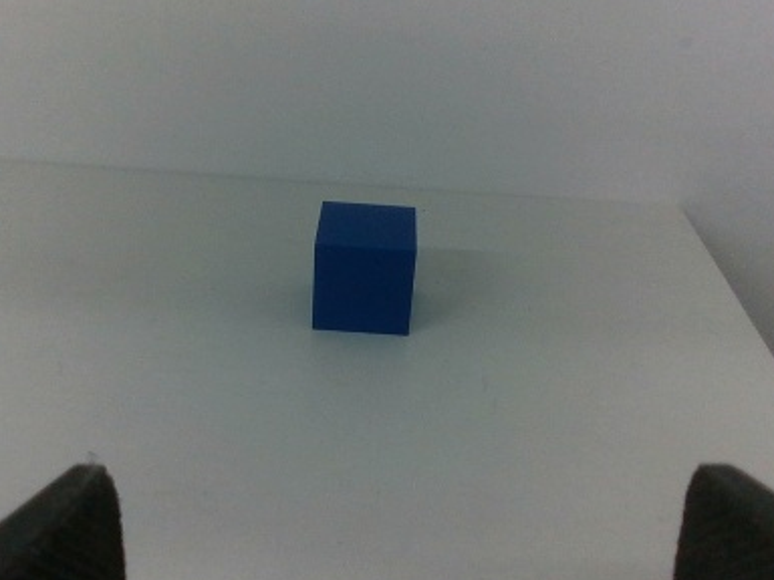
How far forward until the jaws are level with the blue cube?
Answer:
Around 33.3 cm.
